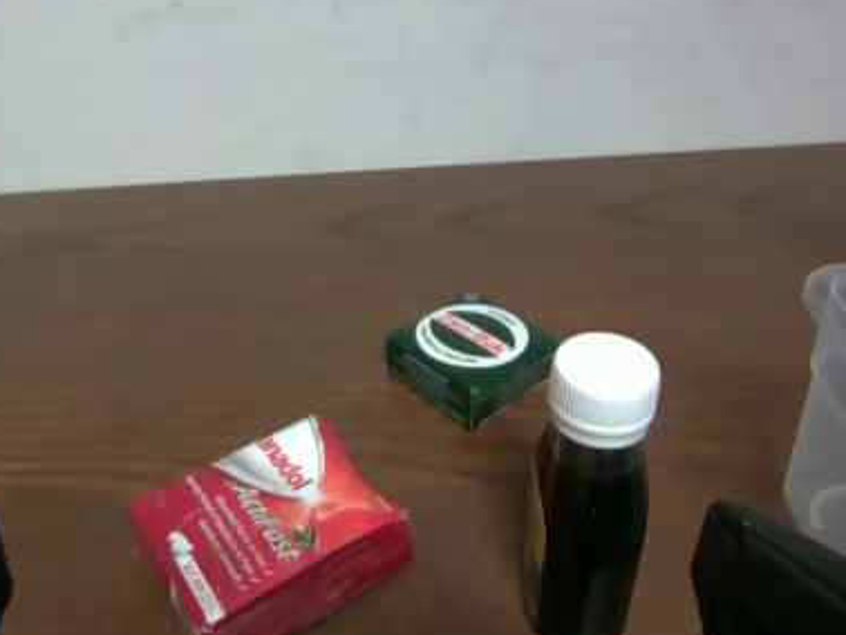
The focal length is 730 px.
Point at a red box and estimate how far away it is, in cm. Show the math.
Pixel: (271, 542)
Endpoints: (171, 595), (375, 492)
Span in the image = √((375 − 171)² + (595 − 492)²) = 229 px
Physical span ≈ 8.1 cm
Depth = focal length × physical span / span in the image = 730 × 8.1 / 229 = 25.8 cm
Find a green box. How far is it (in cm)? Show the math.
Pixel: (466, 356)
Endpoints: (421, 319), (524, 394)
Span in the image = √((524 − 421)² + (394 − 319)²) = 127 px
Physical span ≈ 6.5 cm
Depth = focal length × physical span / span in the image = 730 × 6.5 / 127 = 37.4 cm
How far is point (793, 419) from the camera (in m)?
0.335
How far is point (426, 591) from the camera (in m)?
0.277
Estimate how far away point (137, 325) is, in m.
0.454
